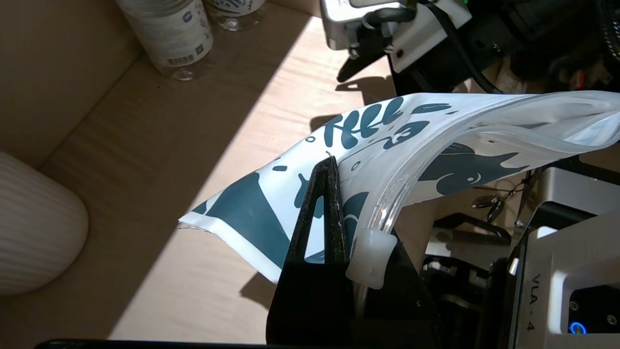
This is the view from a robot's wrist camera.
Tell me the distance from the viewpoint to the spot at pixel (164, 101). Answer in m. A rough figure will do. 0.33 m
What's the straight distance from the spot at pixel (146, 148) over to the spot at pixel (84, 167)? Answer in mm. 58 mm
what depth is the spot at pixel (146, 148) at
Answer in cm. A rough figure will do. 30 cm
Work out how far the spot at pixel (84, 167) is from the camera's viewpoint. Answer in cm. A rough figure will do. 30 cm
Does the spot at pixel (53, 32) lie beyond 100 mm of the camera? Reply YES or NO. YES
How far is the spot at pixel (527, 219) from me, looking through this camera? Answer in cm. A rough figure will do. 41 cm
